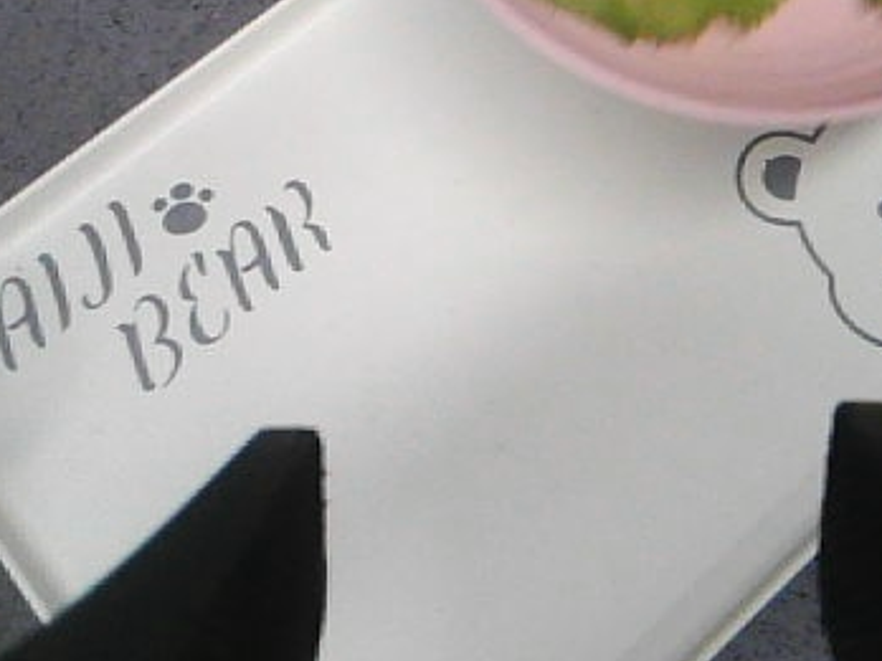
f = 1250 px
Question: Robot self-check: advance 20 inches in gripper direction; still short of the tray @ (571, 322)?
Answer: No

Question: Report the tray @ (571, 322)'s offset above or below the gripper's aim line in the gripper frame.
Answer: Down by 4.7 inches

